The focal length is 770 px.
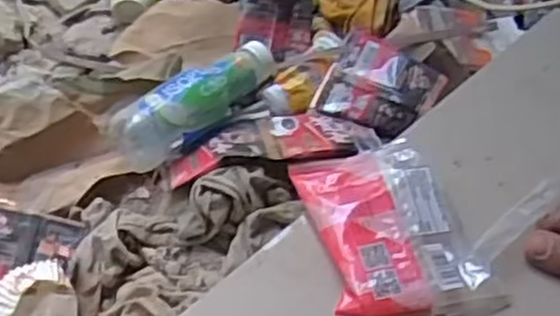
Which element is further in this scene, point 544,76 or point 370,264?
point 544,76

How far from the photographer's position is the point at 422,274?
0.58 meters

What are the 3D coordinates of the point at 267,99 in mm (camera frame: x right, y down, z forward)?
(-12, -59, 766)

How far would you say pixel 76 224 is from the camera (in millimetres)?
667

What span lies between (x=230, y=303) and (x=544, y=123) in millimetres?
325

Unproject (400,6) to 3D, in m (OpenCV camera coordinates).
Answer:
(0.136, -0.170, 0.865)

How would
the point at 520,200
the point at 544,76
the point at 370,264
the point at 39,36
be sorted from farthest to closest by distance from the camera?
the point at 39,36
the point at 544,76
the point at 520,200
the point at 370,264

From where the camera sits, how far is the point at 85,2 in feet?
2.69

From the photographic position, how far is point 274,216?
0.67 meters

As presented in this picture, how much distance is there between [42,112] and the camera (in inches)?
27.31

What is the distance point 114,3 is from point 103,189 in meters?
0.21

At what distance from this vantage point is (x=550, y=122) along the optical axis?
690 mm

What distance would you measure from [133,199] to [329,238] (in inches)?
8.04

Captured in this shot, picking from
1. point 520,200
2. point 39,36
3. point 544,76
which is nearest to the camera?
point 520,200

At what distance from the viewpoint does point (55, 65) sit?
2.546ft

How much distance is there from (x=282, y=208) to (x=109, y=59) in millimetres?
239

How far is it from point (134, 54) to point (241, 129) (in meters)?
0.13

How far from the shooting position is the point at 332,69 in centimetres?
76.3

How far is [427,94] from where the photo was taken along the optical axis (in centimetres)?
73.2

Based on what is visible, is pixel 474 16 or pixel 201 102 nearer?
pixel 201 102

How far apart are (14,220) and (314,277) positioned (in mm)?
262

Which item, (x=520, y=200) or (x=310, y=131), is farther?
(x=310, y=131)

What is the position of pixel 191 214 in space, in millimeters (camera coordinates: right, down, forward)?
(-76, 49, 653)
